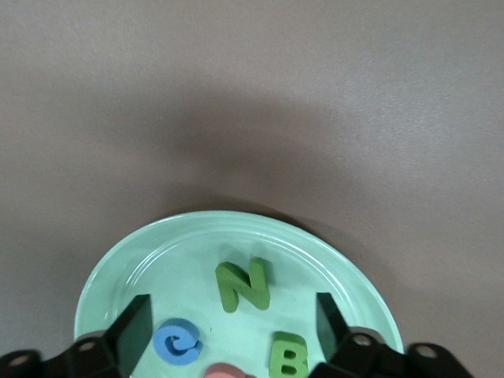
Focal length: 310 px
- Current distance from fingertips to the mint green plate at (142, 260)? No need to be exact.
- 65 millimeters
